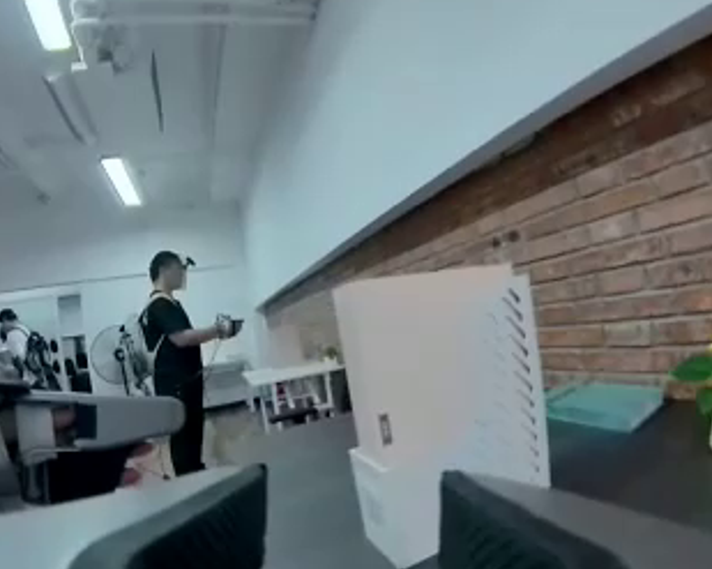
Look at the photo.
How far would I have to move to get from the holder located at column 452, row 388 to point column 521, row 243 in a straight line? Use a full sentence.

The distance separating the holder located at column 452, row 388 and point column 521, row 243 is roughly 0.691 metres.

Find how much deeper point column 157, row 164 is than point column 505, row 413 in this image. Use a full sentence.

The depth of point column 157, row 164 minus the depth of point column 505, row 413 comes out to 3.394 metres.

What's the depth to the holder located at column 452, row 388? Use a full sentence.

The depth of the holder located at column 452, row 388 is 0.382 metres.

the depth at point column 385, row 150? Use a full sentence.

Relative to the camera, point column 385, row 150 sits at a depth of 1.273 metres.

Which is the more faraway one, point column 494, row 14 or point column 644, row 268? Use a full sentence.

Of the pair point column 494, row 14 and point column 644, row 268, the one farther out is point column 494, row 14.

What distance separates point column 521, row 243 from the camera? Use a full sentence.

The picture puts point column 521, row 243 at a depth of 0.925 metres.

What's the camera depth reading for point column 132, row 413? Use a full sentence.

Seen from the camera, point column 132, row 413 lies at a depth of 0.175 metres.

